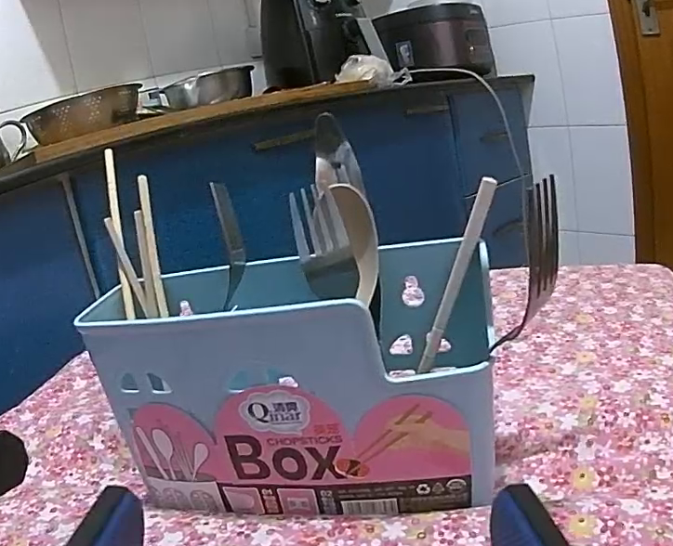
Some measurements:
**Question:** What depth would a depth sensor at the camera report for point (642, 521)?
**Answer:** 19.9 cm

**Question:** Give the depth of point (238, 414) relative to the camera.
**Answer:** 24.4 cm

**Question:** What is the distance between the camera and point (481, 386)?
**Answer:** 22.7 cm

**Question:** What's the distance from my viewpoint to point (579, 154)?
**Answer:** 144.8 cm

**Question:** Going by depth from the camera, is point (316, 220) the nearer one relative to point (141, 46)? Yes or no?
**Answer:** Yes

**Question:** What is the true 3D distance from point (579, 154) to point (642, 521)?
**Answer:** 142.7 cm

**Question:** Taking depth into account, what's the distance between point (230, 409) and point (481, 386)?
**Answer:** 10.9 cm

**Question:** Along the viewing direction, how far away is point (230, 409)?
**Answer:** 24.4 cm

